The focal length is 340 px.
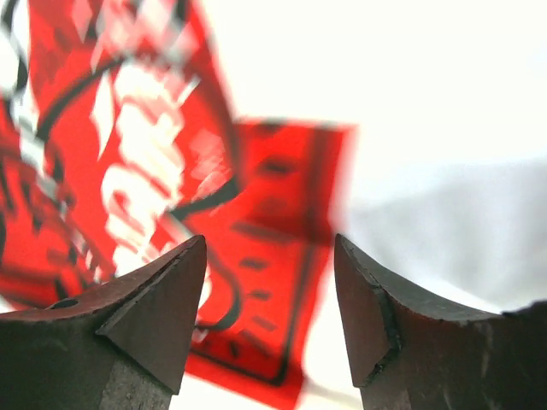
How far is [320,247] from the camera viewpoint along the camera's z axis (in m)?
0.158

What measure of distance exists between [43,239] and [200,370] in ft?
0.472

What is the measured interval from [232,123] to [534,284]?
14.1cm

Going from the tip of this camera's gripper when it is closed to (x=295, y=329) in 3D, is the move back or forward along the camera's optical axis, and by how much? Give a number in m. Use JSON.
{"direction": "forward", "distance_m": 0.037}

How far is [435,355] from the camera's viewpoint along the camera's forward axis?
0.051 meters

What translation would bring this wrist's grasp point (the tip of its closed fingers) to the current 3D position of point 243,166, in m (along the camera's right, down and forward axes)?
(-0.012, -0.035, 0.005)

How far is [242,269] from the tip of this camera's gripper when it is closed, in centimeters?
3.8

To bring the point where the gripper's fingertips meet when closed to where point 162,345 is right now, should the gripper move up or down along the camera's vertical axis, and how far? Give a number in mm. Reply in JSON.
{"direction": "down", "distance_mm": 22}

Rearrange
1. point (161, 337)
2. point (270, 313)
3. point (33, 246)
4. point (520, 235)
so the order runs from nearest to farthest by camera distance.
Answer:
point (161, 337), point (520, 235), point (270, 313), point (33, 246)

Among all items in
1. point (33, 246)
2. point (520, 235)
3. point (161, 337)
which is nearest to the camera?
point (161, 337)

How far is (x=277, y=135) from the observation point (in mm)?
142

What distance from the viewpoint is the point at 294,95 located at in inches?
5.27

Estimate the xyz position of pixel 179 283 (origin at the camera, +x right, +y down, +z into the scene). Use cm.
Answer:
(-3.3, 2.6, 11.0)

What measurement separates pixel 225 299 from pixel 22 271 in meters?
0.184

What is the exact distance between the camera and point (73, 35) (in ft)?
0.512

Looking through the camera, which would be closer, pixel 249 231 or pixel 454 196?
pixel 454 196

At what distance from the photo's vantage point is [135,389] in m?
0.079

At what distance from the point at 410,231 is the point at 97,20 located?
166 mm

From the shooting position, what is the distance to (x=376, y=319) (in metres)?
0.080

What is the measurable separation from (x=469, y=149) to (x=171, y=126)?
127 mm

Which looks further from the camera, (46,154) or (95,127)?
(46,154)

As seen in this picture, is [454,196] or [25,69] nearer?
[454,196]

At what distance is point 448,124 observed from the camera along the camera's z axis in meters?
0.120

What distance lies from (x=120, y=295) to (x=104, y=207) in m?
0.135

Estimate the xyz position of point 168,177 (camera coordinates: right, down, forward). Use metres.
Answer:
(-0.057, -0.013, 0.171)

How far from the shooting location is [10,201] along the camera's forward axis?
23.0 centimetres

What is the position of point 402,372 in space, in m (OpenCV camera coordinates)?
(0.023, 0.032, 0.064)
